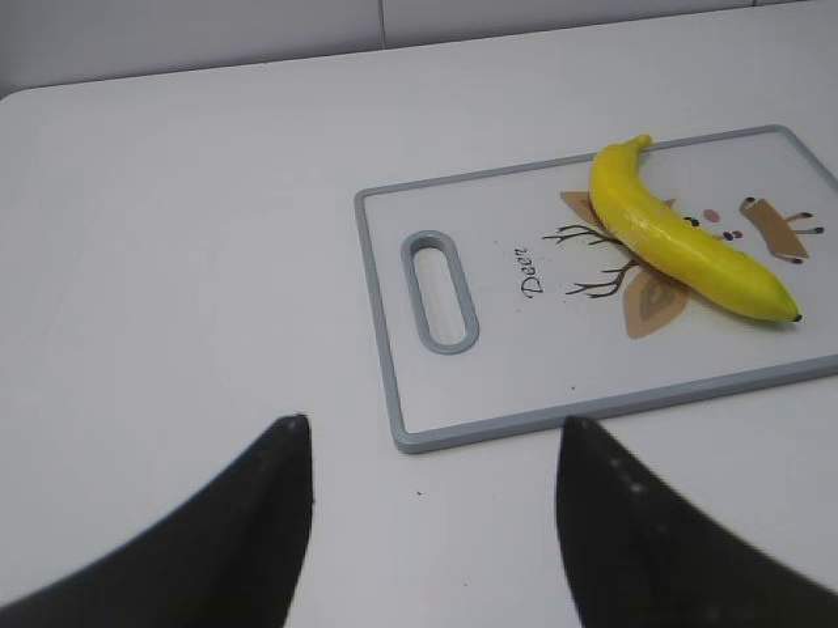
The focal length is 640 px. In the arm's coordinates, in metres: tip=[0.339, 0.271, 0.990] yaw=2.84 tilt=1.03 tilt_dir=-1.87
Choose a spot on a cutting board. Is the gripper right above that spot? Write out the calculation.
Cutting board: at (563, 327)
Spot straight below the gripper: below the picture
Offset right in the picture ≈ 0.089 m
Offset up in the picture ≈ 0.197 m
Picture right, in the arm's axes = (cos(yaw), sin(yaw)) = (cos(2.84), sin(2.84)) = (-0.955, 0.297)
Picture up, in the arm's axes = (-sin(yaw), cos(yaw)) = (-0.297, -0.955)
Move = offset right × picture right + offset up × picture up = 0.089 × (-0.955, 0.297) + 0.197 × (-0.297, -0.955) = (-0.144, -0.162) m
Goal = tip + move = (0.339, 0.271) + (-0.144, -0.162) = (0.195, 0.109) m
Length of the move = √((-0.144)² + (-0.162)²) = 0.217 m
Lined up (within 0.02 m)? 0.217 ≥ 0.02, so no
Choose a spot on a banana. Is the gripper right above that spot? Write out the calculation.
Banana: at (678, 249)
Spot straight below the gripper: below the picture
Offset right in the picture ≈ 0.160 m
Offset up in the picture ≈ 0.233 m
Picture right, in the arm's axes = (cos(yaw), sin(yaw)) = (cos(2.84), sin(2.84)) = (-0.955, 0.297)
Picture up, in the arm's axes = (-sin(yaw), cos(yaw)) = (-0.297, -0.955)
Move = offset right × picture right + offset up × picture up = 0.160 × (-0.955, 0.297) + 0.233 × (-0.297, -0.955) = (-0.222, -0.175) m
Goal = tip + move = (0.339, 0.271) + (-0.222, -0.175) = (0.117, 0.096) m
Length of the move = √((-0.222)² + (-0.175)²) = 0.283 m
Lined up (within 0.02 m)? 0.283 ≥ 0.02, so no
